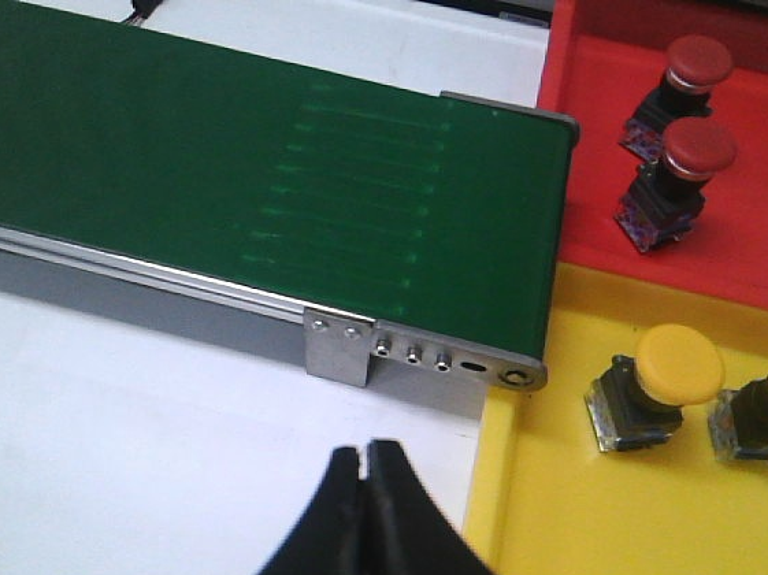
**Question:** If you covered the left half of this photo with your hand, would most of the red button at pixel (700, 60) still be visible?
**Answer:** Yes

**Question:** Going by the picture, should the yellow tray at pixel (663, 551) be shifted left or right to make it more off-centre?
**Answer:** Right

